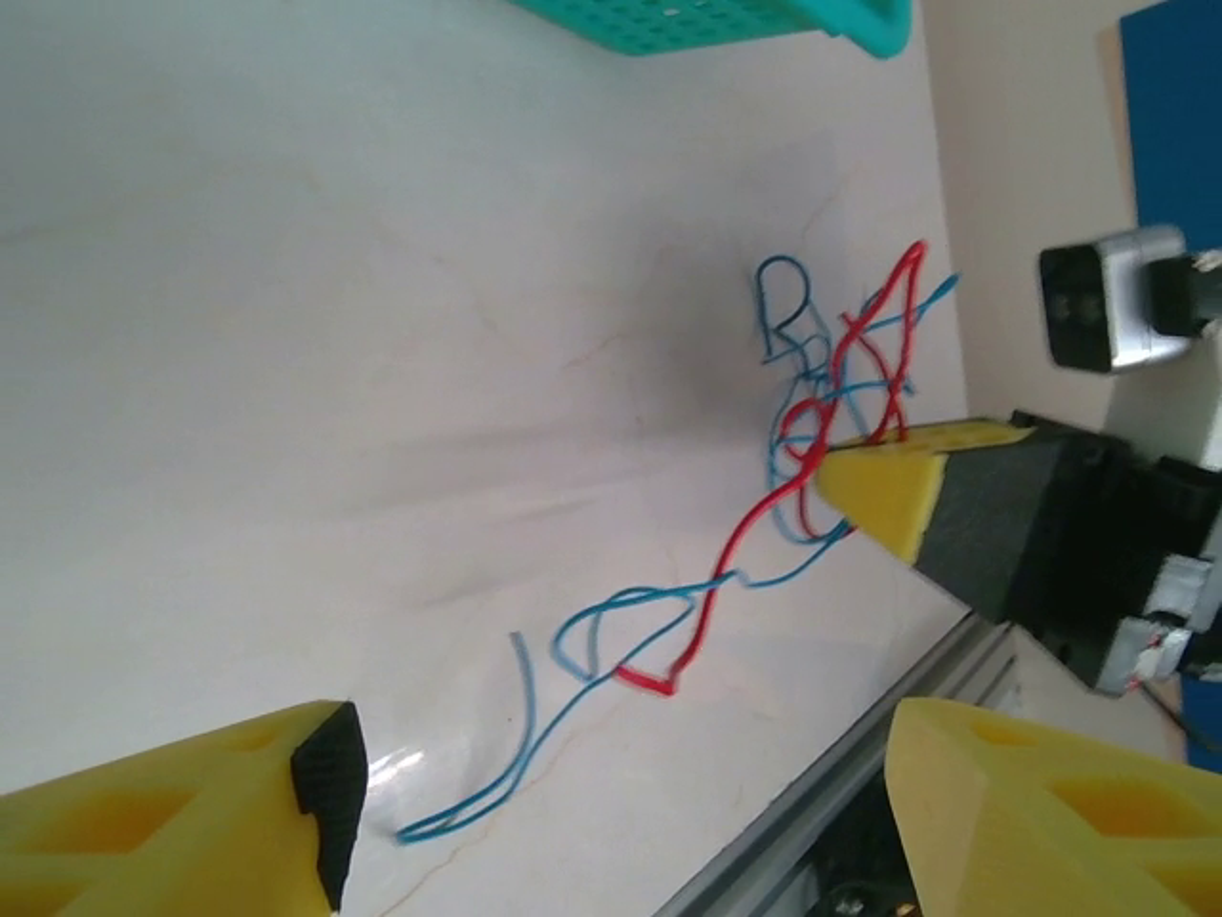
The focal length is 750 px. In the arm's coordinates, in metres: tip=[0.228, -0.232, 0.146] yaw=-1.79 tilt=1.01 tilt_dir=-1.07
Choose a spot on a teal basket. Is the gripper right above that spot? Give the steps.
Teal basket: at (631, 27)
Spot straight below the gripper: (203, 660)
Gap right in the image ≈ 0.119 m
Gap up in the image ≈ 0.218 m
Image right, in the arm's axes = (cos(yaw), sin(yaw)) = (cos(-1.79), sin(-1.79)) = (-0.217, -0.976)
Image up, in the arm's axes = (-sin(yaw), cos(yaw)) = (0.976, -0.217)
Move = gap right × image right + gap up × image up = 0.119 × (-0.217, -0.976) + 0.218 × (0.976, -0.217) = (0.187, -0.163) m
New position = tip + move = (0.228, -0.232) + (0.187, -0.163) = (0.415, -0.395) m
Length of the move = √(0.187² + (-0.163)²) = 0.248 m
Lined up (within 0.02 m)? 0.248 ≥ 0.02, so no
